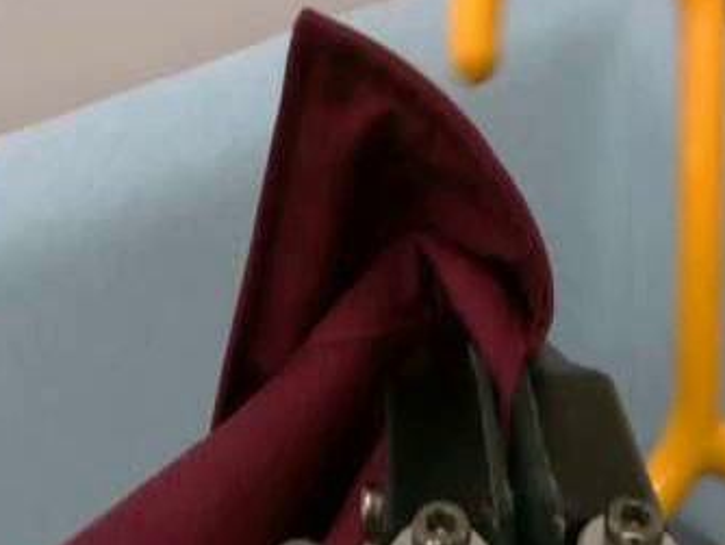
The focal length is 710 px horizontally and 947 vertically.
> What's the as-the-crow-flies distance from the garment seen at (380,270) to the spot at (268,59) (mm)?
434 millimeters
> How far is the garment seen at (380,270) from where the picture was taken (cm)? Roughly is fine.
14 centimeters
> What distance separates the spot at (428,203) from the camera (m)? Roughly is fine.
0.14 meters
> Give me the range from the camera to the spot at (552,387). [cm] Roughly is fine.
12 centimeters
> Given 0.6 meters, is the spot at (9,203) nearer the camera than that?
yep
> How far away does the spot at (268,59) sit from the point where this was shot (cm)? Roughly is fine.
56 centimeters
